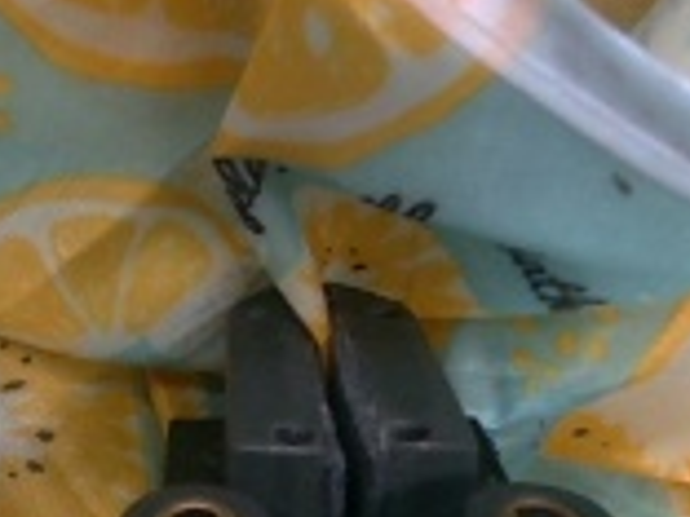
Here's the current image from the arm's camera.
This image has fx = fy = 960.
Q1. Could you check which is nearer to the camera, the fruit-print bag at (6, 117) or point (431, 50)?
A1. point (431, 50)

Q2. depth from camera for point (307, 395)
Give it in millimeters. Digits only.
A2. 81

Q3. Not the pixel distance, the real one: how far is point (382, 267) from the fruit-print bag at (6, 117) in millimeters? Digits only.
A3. 39

